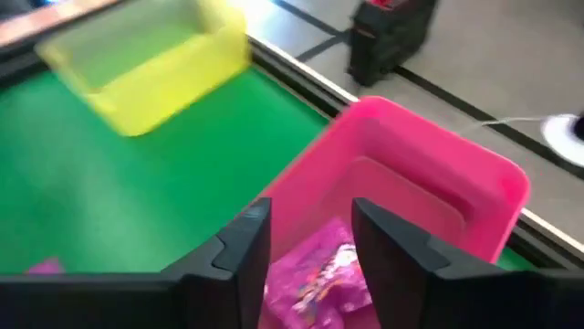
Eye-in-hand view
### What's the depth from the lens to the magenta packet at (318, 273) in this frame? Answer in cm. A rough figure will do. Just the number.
20

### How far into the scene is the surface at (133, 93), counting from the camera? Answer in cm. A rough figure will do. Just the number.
27

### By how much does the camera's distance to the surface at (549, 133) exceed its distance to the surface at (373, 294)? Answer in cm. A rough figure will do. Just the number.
118

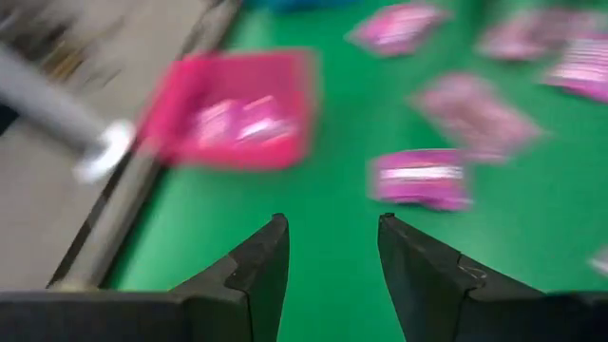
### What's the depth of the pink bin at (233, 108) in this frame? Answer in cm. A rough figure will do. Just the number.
41

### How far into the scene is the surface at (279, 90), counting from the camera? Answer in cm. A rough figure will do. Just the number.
40

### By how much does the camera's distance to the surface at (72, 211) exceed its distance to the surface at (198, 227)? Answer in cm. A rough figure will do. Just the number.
114

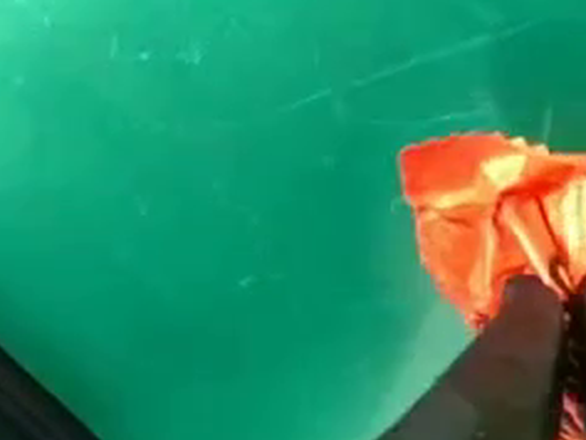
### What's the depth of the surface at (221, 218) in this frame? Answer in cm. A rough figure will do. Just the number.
16

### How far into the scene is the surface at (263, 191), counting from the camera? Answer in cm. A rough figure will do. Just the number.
16

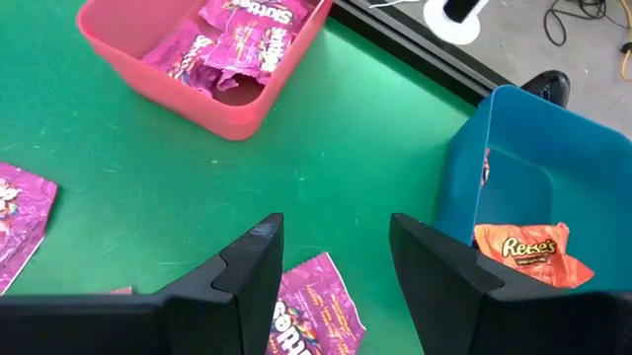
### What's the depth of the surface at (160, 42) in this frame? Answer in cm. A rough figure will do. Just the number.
27

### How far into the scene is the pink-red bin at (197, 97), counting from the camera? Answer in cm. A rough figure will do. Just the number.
20

